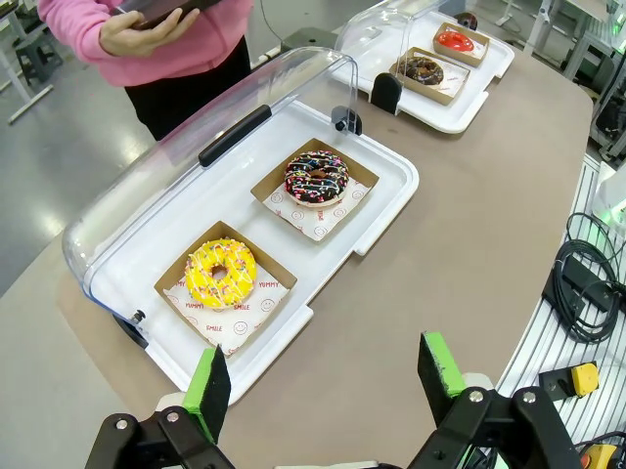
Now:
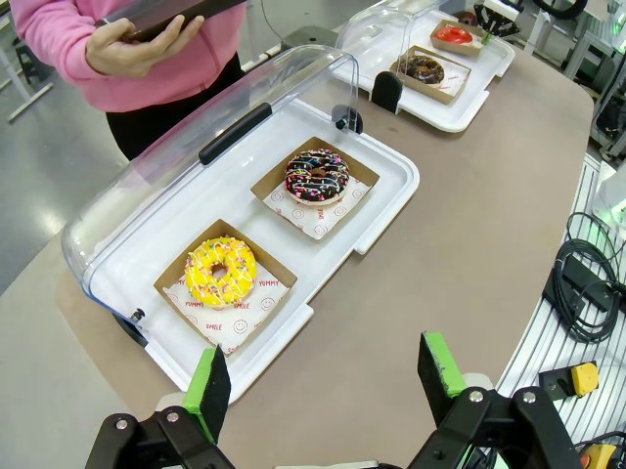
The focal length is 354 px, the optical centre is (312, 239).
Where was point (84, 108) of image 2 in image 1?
[84, 109]
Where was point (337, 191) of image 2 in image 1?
[337, 192]
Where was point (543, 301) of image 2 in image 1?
[543, 301]
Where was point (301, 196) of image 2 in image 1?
[301, 198]
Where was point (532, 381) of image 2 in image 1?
[532, 381]
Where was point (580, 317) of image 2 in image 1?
[580, 317]
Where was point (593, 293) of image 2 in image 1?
[593, 293]
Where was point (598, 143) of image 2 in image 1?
[597, 143]
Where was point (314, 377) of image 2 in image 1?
[314, 378]
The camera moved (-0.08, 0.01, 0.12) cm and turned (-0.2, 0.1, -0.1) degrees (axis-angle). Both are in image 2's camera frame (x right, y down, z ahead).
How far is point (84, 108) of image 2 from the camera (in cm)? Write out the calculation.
Match in image 1: (84, 109)
Lens distortion: too large to triangulate
Estimated depth ≈ 200.8 cm
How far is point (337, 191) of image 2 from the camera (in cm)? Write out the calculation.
Match in image 1: (337, 192)
Lens distortion: small
With the camera's turn undone = (337, 192) rotated by (0.2, -0.1, 0.1) degrees = (336, 191)
Parallax in x = 336 − 337 = -1 px, too small to triangulate
Estimated depth ≈ 49.2 cm
